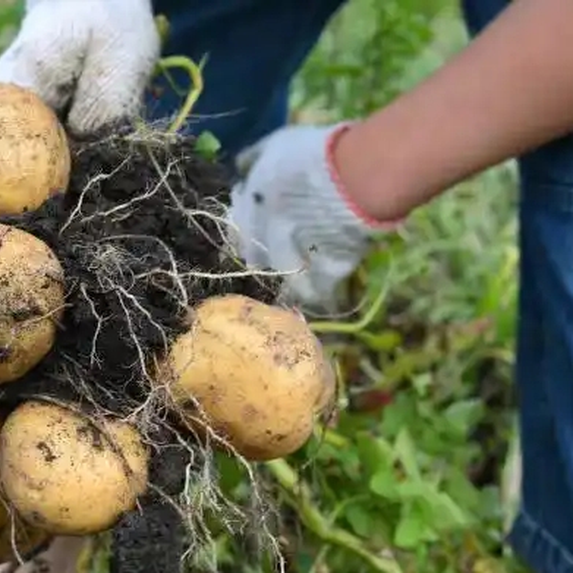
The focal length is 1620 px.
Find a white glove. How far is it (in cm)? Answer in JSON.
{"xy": [298, 214], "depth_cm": 101.7}
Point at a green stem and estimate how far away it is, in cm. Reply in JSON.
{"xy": [192, 91], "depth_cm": 88.6}
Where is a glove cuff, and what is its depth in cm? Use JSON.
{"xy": [342, 186], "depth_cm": 98.0}
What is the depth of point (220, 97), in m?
1.169
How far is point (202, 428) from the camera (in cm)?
79.0
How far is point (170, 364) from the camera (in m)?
0.783
